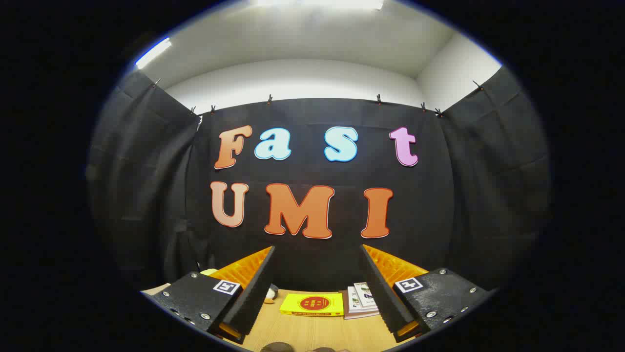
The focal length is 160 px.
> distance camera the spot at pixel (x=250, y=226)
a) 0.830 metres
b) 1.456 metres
a
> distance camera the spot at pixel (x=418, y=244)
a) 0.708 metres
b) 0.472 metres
a
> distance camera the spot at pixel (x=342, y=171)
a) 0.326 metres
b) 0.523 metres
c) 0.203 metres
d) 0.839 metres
d
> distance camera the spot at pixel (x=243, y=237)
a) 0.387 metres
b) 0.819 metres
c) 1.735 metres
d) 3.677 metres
b
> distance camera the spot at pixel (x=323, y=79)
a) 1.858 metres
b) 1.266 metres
b
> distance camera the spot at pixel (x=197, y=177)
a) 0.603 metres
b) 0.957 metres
b
